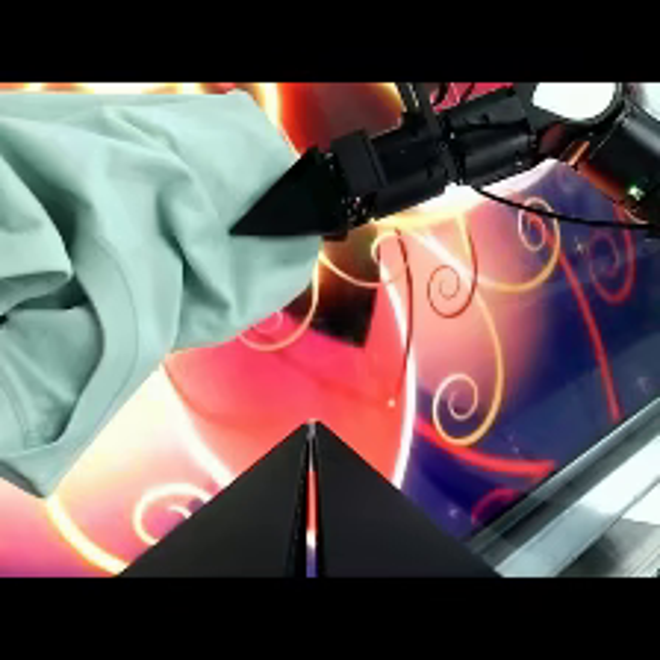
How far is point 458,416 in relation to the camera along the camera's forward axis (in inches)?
24.27

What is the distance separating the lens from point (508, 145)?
0.410 metres

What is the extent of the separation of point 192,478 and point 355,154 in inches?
9.43

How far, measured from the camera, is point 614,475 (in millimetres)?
704

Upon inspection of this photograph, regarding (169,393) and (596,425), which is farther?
(596,425)

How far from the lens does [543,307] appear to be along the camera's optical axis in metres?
0.695

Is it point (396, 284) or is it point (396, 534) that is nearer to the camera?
point (396, 534)

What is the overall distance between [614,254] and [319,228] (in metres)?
0.494

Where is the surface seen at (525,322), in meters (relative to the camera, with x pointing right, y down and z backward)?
(0.209, -0.018, -0.679)

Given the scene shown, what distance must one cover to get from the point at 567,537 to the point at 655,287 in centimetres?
32.4

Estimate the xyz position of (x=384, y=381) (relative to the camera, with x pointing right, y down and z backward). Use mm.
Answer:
(63, 33, -580)

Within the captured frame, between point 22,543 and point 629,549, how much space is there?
27.64 inches

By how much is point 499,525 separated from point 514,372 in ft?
0.461

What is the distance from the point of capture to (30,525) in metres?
0.126

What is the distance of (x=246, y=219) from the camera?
1.305ft

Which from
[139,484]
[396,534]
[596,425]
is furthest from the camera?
[596,425]

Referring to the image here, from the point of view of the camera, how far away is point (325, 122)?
23.16 inches

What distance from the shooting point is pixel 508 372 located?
0.657 meters

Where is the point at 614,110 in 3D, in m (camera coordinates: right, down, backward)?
(0.176, -0.133, -0.406)

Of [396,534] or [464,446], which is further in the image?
[464,446]

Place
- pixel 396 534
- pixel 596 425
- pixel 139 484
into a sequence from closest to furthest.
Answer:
pixel 396 534
pixel 139 484
pixel 596 425

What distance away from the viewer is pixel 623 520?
0.700 metres

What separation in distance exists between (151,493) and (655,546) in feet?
1.723
